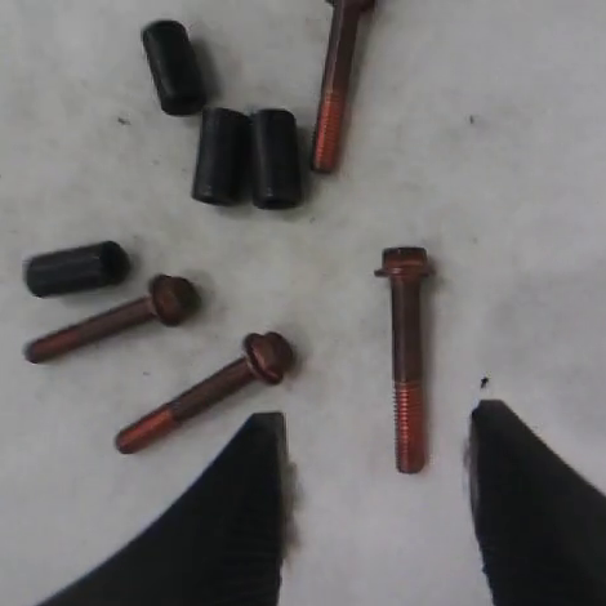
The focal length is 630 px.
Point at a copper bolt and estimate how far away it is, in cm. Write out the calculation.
Pixel: (406, 267)
Edges: (403, 248), (403, 472)
Size in pixels = 472 - 248 = 224 px
Real size ≈ 7.2 cm
Distance = focal length * real size / size in pixels = 630 * 7.2 / 224 = 20.2 cm
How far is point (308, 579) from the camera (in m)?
0.211
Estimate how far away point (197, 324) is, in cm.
23.2
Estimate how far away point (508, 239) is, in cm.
20.9
